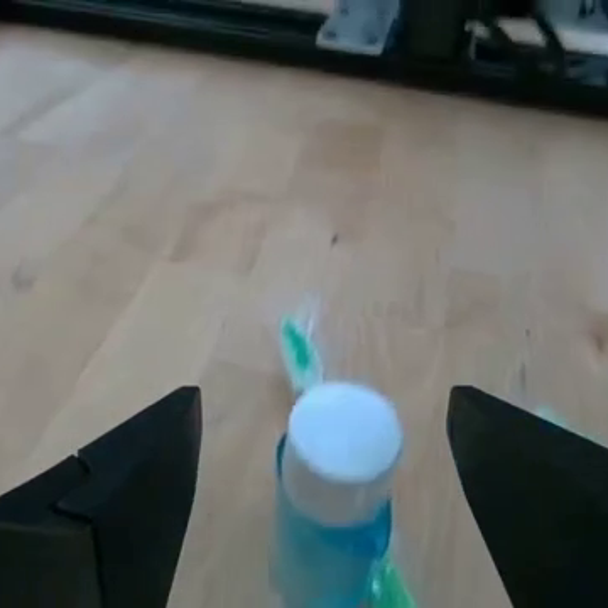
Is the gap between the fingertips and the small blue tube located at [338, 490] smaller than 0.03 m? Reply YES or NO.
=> YES
